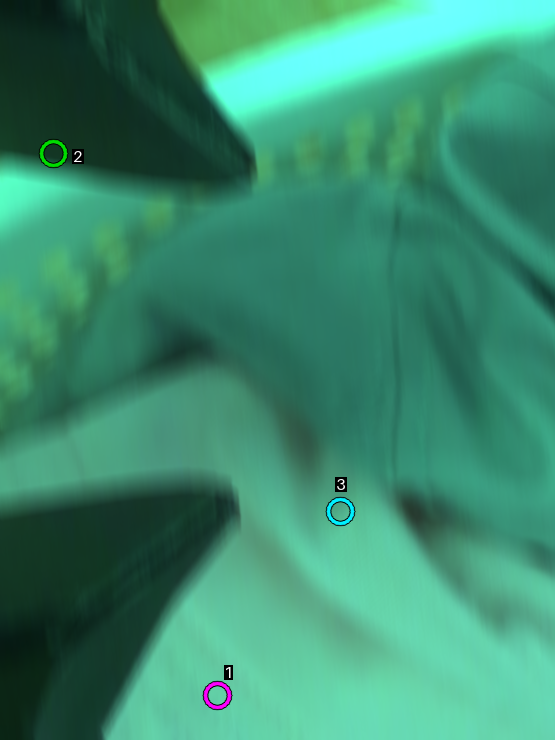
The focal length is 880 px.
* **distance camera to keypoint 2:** 4.9 in
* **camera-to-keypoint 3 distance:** 6.6 in
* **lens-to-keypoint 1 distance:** 6.4 in
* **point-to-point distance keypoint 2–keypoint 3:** 3.3 in
